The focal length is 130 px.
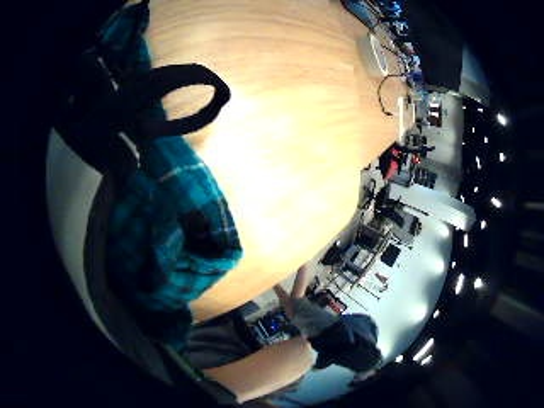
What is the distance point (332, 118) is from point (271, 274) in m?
0.168

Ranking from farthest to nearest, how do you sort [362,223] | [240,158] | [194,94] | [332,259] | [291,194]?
1. [362,223]
2. [332,259]
3. [291,194]
4. [240,158]
5. [194,94]

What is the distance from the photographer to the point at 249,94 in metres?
0.063

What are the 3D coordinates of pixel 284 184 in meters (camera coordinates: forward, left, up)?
(0.096, -0.007, 0.001)

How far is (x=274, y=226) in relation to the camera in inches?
4.10

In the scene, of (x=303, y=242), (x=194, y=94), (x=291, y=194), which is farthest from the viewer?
(x=303, y=242)

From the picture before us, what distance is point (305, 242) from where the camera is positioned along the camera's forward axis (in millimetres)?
139

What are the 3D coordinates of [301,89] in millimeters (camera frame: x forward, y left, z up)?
(80, -19, 69)

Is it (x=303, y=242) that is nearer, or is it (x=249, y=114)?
(x=249, y=114)

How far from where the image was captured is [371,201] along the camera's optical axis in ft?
7.353

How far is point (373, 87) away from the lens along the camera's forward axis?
219 millimetres

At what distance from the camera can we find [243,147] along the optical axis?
0.071 meters

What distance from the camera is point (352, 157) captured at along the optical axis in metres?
0.141

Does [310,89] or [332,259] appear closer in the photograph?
[310,89]

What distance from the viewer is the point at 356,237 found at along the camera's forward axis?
9.640 feet

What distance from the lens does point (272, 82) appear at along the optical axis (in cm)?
6.8

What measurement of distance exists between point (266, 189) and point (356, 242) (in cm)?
384.3

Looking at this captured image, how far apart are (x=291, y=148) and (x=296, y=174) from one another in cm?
2.0

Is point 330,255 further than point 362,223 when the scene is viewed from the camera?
No

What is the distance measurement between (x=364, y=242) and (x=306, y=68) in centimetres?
382.9

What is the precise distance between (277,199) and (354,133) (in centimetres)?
12.3

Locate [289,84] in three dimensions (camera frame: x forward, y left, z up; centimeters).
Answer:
(7.4, -1.0, 6.8)

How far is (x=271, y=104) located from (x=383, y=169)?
181.1cm
